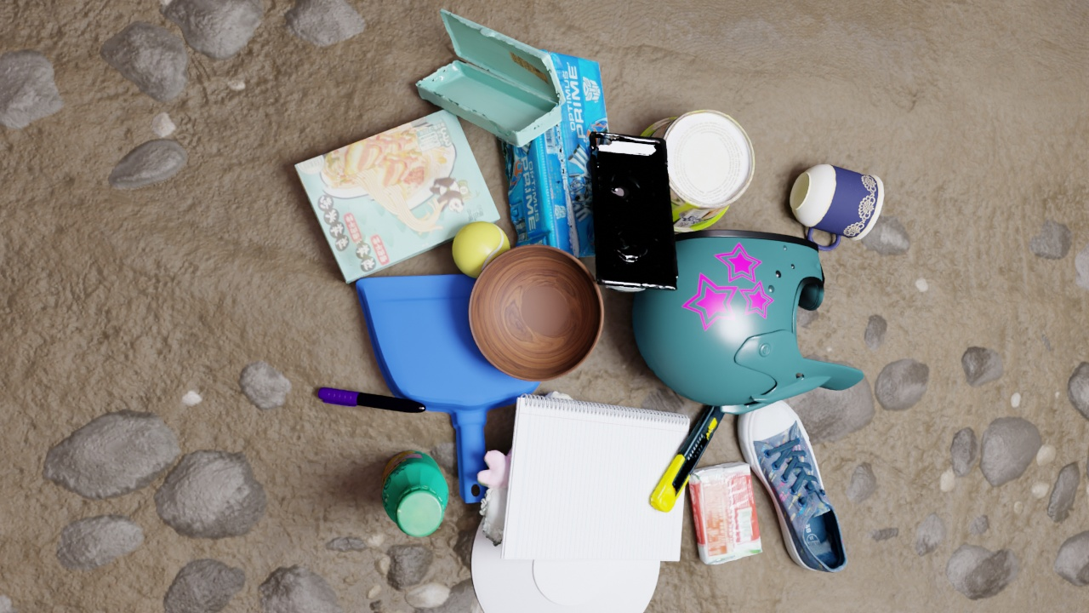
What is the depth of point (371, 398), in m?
0.865
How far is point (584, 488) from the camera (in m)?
0.903
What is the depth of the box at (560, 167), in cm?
93.3
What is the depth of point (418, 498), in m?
0.775
